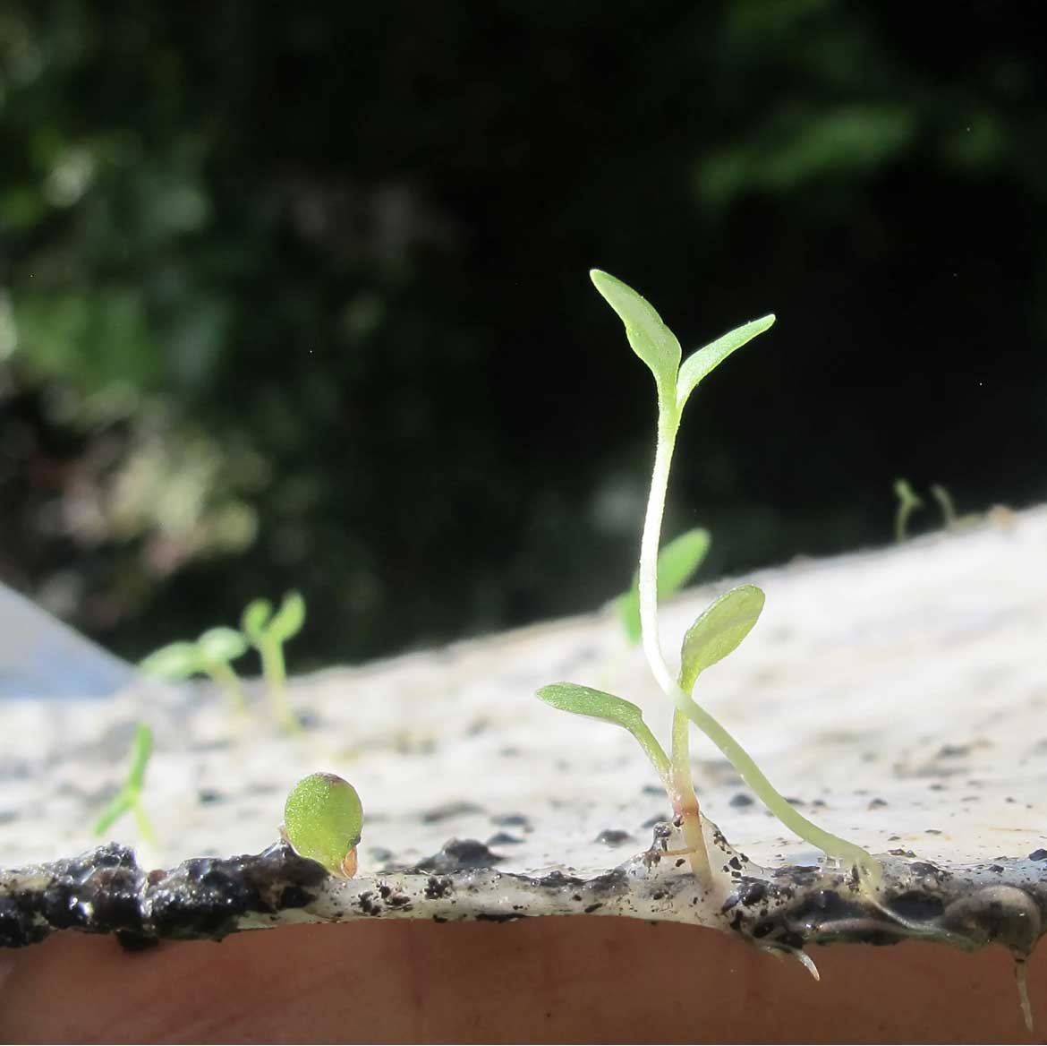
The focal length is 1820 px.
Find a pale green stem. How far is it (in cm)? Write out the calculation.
Position in the image: (694, 707)
Opposite edges: (660, 398), (870, 879)
Apparent span = √((870 - 660)² + (879 - 398)²) = 525 px
Real span ≈ 1.8 cm
Depth = focal length · real span / apparent span = 1820 · 1.8 / 525 = 6.2 cm
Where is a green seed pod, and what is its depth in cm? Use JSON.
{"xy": [325, 822], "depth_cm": 6.4}
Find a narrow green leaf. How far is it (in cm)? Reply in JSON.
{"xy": [642, 330], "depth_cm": 6.8}
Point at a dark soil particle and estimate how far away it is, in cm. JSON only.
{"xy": [460, 857], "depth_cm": 6.7}
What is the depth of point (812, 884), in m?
0.059
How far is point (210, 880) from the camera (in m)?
0.059
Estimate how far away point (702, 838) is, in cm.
6.0
